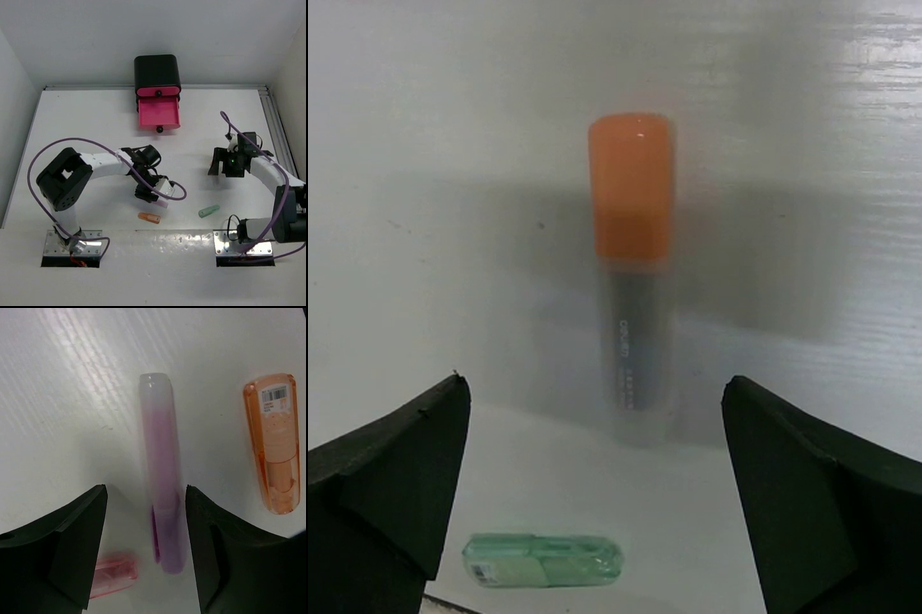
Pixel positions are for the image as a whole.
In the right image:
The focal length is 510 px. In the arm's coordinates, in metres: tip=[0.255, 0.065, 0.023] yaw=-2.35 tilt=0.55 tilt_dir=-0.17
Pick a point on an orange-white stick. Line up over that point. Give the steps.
Orange-white stick: pixel (632, 274)
Spot straight below the gripper: (626, 341)
Gap right in the picture ~ 0.002 m
Gap up in the picture ~ 0.026 m
Picture right, in the arm's axes = (cos(yaw), sin(yaw)) = (cos(-2.35), sin(-2.35)) = (-0.703, -0.711)
Picture up, in the arm's axes = (-sin(yaw), cos(yaw)) = (0.711, -0.703)
Move = gap right * picture right + gap up * picture up = 0.002 * (-0.703, -0.711) + 0.026 * (0.711, -0.703) = (0.017, -0.020) m
New position = tip + move = (0.255, 0.065) + (0.017, -0.020) = (0.272, 0.045) m
Distance to move = sqrt(0.017**2 + (-0.020)**2) = 0.026 m
Already lined up (within 0.02 m)? 0.026 >= 0.02, so no
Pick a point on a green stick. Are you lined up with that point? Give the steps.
Green stick: pixel (543, 562)
Spot straight below the gripper: (626, 341)
Gap right in the picture ~ -0.038 m
Gap up in the picture ~ -0.122 m
Picture right, in the arm's axes = (cos(yaw), sin(yaw)) = (cos(-2.35), sin(-2.35)) = (-0.703, -0.711)
Picture up, in the arm's axes = (-sin(yaw), cos(yaw)) = (0.711, -0.703)
Move = gap right * picture right + gap up * picture up = -0.038 * (-0.703, -0.711) + (-0.122) * (0.711, -0.703) = (-0.060, 0.113) m
New position = tip + move = (0.255, 0.065) + (-0.060, 0.113) = (0.195, 0.178) m
Distance to move = sqrt((-0.060)**2 + 0.113**2) = 0.128 m
Lined up (within 0.02 m)? 0.128 >= 0.02, so no
